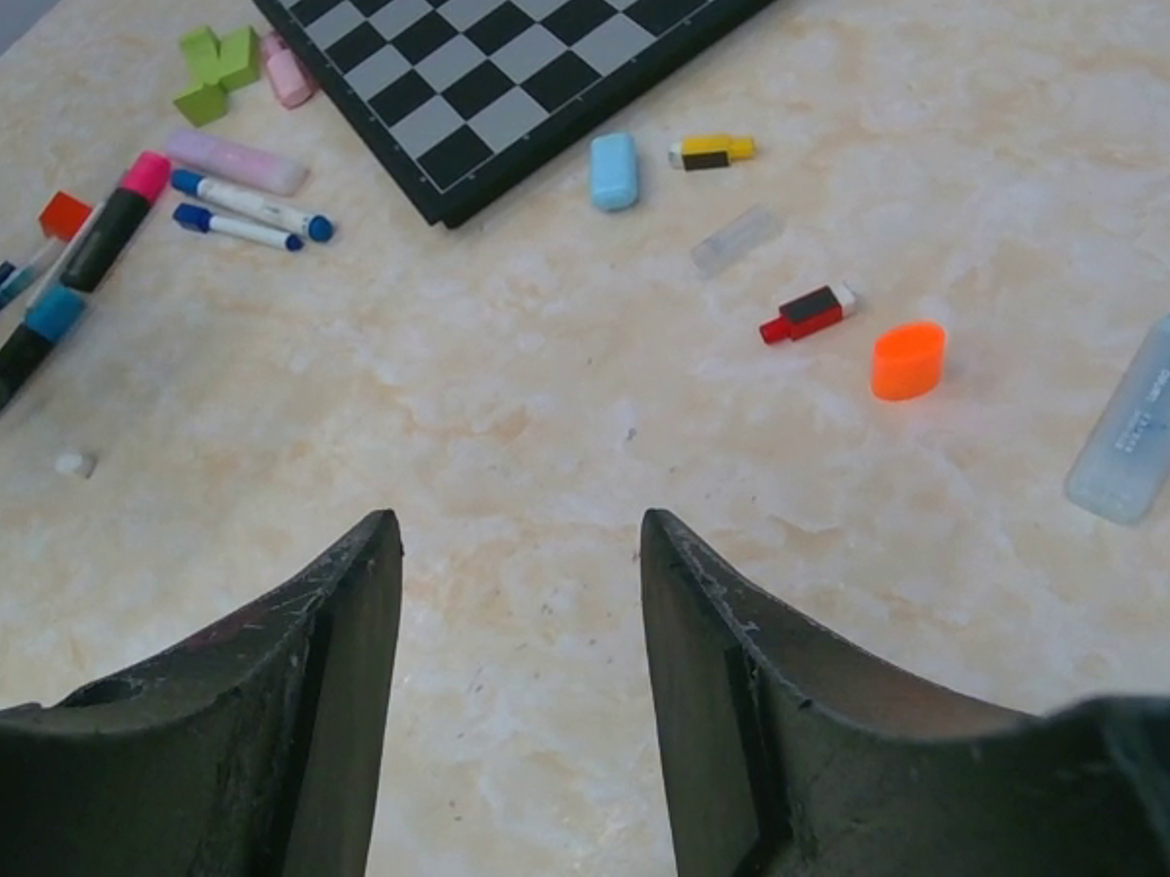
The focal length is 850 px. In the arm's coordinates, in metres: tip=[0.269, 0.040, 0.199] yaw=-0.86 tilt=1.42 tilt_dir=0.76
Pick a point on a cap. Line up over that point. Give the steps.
Cap: at (909, 348)
Where the gripper would land: (686, 732)
Error right in the picture ≈ 0.100 m
Error up in the picture ≈ 0.125 m
Picture right, in the arm's axes = (cos(yaw), sin(yaw)) = (cos(-0.86), sin(-0.86)) = (0.652, -0.758)
Picture up, in the arm's axes = (-sin(yaw), cos(yaw)) = (0.758, 0.652)
Move = error right × picture right + error up × picture up = 0.100 × (0.652, -0.758) + 0.125 × (0.758, 0.652) = (0.160, 0.006) m
New position = tip + move = (0.269, 0.040) + (0.160, 0.006) = (0.429, 0.046) m
Length of the move = √(0.160² + 0.006²) = 0.160 m
Lined up already (within 0.02 m)? 0.160 ≥ 0.02, so no
